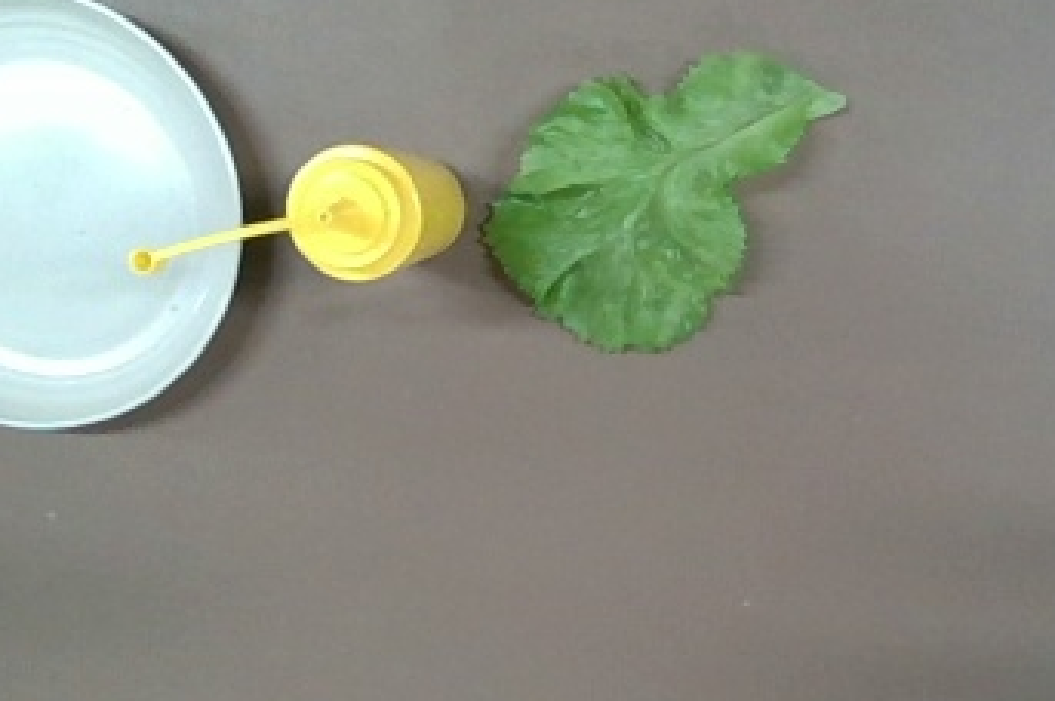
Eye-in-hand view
**Question:** What's the minimum gripper opening that fits around the lettuce leaf at <616, 225> (centimeters)?
**Answer:** The lettuce leaf at <616, 225>: about 10.6 centimetres.

